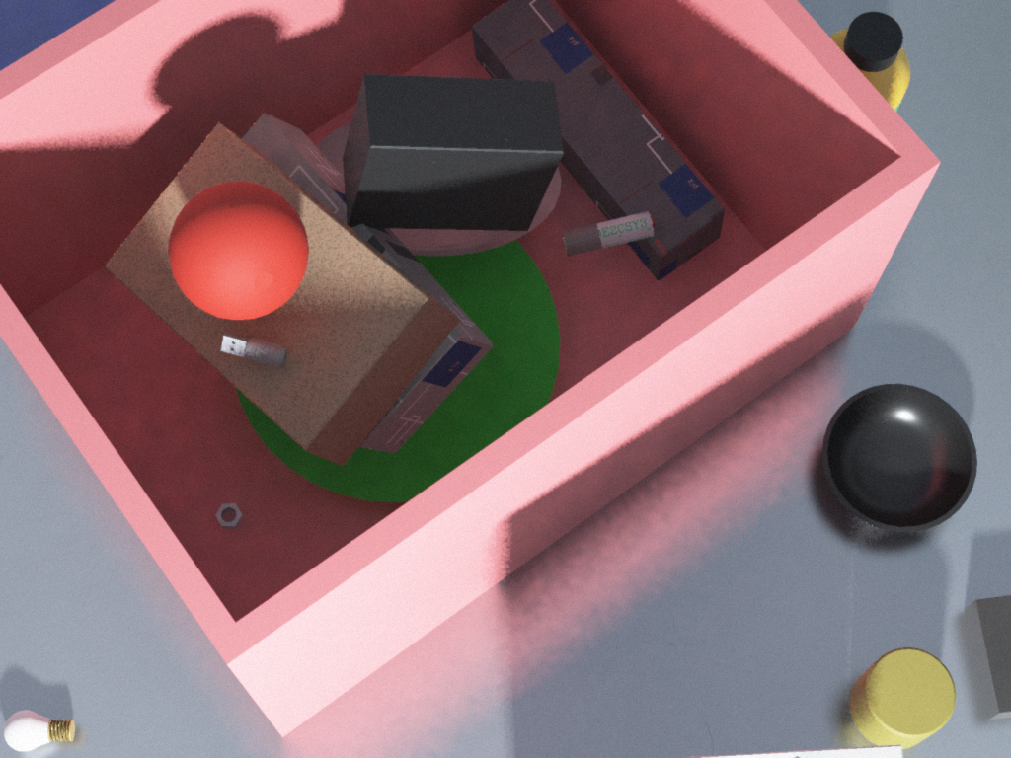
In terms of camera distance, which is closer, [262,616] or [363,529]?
[262,616]

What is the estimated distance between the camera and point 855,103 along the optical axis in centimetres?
87.9

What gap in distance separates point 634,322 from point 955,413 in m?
0.19

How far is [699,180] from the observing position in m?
1.06

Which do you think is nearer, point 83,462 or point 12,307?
point 12,307

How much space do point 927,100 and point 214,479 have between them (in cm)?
48.3

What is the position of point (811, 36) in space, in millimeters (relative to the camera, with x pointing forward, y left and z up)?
(891, -147, 165)

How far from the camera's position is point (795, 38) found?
89.3cm

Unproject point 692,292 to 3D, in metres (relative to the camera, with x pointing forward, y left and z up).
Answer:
(1.081, -0.109, 0.050)

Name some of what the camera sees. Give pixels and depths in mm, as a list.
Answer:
- battery [608, 233]: 1036 mm
- box [603, 132]: 1067 mm

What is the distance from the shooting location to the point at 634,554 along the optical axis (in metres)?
1.03

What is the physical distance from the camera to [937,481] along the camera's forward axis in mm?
1042

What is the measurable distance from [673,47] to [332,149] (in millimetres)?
206

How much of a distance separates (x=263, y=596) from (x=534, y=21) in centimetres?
36.9

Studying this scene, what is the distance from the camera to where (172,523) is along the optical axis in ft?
3.39

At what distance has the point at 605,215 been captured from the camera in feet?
3.59

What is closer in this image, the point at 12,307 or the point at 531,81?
the point at 12,307

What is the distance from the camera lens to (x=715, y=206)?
1051 millimetres
